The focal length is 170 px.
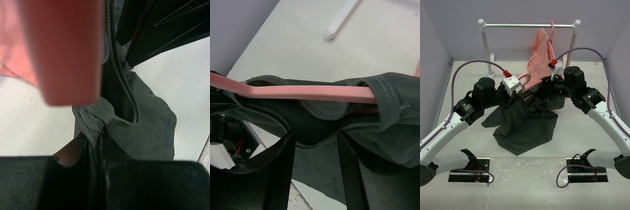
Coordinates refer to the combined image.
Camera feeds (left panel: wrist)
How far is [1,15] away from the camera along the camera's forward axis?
1.307 feet

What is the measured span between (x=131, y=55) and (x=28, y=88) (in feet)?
1.336

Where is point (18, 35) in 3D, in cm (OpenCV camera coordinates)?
(-21.2, -16.9, 41.5)

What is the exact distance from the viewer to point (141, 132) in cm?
42.6

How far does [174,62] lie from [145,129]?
0.720 ft

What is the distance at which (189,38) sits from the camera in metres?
0.130

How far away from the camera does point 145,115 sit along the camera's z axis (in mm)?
436

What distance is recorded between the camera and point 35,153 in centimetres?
41.7

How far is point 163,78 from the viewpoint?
0.479 metres

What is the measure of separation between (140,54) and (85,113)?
72mm

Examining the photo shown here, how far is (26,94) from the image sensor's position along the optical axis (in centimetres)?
46.9

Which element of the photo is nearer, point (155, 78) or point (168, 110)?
point (168, 110)

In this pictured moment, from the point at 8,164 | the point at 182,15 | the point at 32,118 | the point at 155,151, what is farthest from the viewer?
the point at 32,118

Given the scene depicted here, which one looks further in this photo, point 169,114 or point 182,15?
point 169,114

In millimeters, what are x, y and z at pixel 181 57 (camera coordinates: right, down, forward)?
(225, -141, 500)

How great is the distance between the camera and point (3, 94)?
18.54 inches

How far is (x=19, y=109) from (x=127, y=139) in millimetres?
296
